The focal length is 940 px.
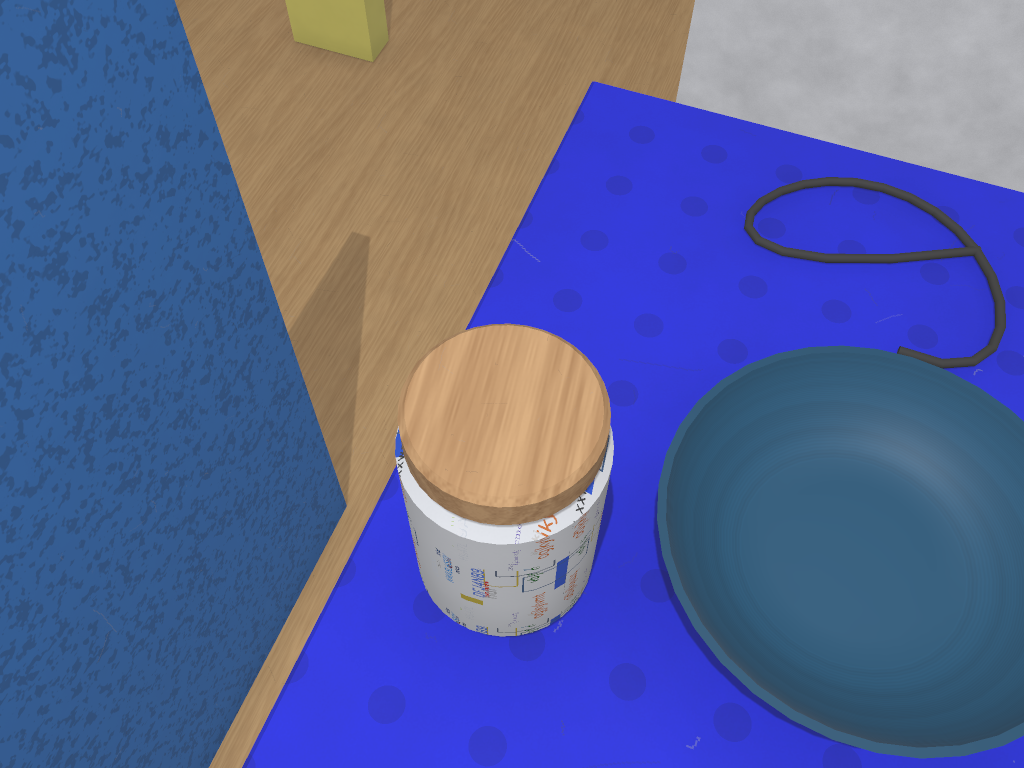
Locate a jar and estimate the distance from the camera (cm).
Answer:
(504, 474), 24.0 cm

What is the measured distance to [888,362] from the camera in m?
0.350

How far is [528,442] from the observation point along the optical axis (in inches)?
9.63

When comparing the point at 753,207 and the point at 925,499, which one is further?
the point at 753,207

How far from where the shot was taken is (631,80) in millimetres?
1572

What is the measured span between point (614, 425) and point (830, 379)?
83 mm

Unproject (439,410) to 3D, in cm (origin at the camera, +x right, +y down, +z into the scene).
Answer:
(-1.9, 0.7, 25.0)

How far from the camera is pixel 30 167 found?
49.2cm

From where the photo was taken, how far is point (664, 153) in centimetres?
44.9

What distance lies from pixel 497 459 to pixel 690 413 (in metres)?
0.116

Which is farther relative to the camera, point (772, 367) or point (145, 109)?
point (145, 109)

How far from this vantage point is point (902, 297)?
1.323ft

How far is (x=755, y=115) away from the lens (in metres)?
0.894

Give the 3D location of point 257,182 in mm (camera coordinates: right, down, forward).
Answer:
(-391, -309, 1444)

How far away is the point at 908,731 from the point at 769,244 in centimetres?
21.0

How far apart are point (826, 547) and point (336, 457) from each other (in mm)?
916

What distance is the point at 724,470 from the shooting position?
34.6 cm

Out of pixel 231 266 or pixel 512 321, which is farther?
pixel 231 266
